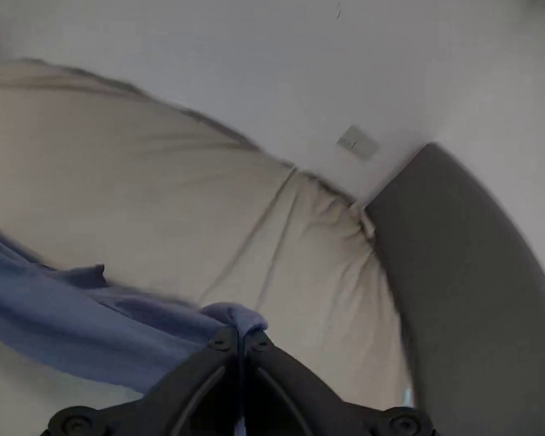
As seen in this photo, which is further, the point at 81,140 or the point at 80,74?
the point at 80,74

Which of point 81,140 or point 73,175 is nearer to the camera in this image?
point 73,175

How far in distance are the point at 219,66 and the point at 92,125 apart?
49.4cm

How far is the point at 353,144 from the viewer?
950 millimetres

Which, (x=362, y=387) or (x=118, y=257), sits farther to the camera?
(x=362, y=387)

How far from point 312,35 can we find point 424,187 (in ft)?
2.315

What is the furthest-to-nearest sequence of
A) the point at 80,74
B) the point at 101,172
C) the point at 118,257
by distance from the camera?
the point at 80,74 > the point at 101,172 > the point at 118,257

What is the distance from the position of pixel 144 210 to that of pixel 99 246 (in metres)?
0.127

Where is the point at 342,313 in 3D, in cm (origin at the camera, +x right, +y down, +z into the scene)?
(18.1, 23.5, 54.2)

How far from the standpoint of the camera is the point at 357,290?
647mm

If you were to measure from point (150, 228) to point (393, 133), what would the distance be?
991 mm

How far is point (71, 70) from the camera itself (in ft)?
1.974

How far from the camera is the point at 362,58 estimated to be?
0.713m

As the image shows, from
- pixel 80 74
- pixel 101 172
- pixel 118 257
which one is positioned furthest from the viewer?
pixel 80 74

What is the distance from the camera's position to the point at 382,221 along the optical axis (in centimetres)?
97.1

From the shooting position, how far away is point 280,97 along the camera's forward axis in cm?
82.7

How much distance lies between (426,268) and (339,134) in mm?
610

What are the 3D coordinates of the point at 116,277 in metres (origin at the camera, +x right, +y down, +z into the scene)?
(-0.241, 0.092, 0.302)

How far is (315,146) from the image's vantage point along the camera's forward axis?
960 mm

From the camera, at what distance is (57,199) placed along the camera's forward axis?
30.9cm

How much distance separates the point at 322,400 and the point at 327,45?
0.944 meters

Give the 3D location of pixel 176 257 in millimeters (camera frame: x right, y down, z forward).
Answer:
(-173, 71, 393)

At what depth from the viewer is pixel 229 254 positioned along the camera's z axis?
47.1cm
